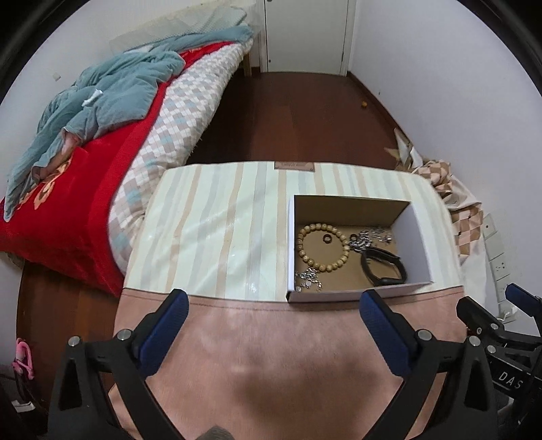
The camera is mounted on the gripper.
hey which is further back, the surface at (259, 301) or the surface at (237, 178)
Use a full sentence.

Given the surface at (259, 301) and the surface at (237, 178), the farther one from the lens is the surface at (237, 178).

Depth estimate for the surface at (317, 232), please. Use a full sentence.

The estimated depth of the surface at (317, 232) from the camera is 299 millimetres.

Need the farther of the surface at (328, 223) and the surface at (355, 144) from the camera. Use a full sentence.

Looking at the surface at (328, 223) and the surface at (355, 144), the one further back is the surface at (355, 144).

